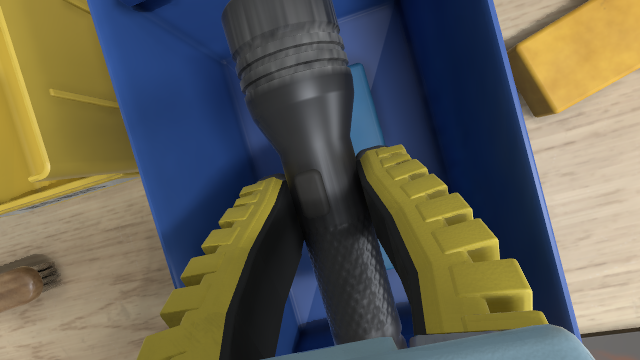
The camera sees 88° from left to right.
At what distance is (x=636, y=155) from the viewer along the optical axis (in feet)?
0.73

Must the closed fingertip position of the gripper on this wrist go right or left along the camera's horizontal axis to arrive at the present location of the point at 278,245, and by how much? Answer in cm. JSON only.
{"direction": "left", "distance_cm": 1.8}

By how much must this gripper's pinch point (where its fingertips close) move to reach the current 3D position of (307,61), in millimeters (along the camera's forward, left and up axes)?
(-27, 8, 47)

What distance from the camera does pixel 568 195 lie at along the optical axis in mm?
232

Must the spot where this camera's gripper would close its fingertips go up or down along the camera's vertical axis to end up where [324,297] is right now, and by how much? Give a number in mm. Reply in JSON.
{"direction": "down", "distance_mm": 41}

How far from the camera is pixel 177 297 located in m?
0.09

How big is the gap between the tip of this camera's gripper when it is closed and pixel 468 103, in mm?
81

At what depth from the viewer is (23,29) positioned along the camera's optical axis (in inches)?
5.97

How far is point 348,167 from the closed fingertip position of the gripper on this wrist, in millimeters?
19

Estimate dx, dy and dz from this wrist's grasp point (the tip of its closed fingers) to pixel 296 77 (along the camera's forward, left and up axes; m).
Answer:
(-0.028, 0.012, 0.042)

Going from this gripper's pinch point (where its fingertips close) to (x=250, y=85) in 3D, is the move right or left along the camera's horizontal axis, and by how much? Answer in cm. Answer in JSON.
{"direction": "left", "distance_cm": 3.0}

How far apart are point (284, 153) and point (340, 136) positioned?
0.073ft

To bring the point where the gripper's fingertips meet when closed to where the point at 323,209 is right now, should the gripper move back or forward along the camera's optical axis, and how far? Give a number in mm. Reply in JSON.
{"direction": "back", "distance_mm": 20}

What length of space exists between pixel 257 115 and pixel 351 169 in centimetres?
4.1

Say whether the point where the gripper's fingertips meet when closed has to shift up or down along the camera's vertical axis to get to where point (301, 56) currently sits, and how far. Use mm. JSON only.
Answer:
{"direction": "up", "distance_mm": 49}

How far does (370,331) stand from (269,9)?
0.401ft

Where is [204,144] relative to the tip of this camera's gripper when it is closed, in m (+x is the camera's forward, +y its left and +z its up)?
(0.055, 0.072, 0.028)

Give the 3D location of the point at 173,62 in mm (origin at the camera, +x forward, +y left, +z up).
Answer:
(186, 82, 66)

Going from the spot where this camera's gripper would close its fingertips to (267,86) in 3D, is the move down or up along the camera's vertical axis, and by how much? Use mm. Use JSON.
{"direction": "up", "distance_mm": 39}

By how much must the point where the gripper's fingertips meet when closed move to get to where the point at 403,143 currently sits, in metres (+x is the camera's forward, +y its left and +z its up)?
(0.101, -0.056, 0.033)
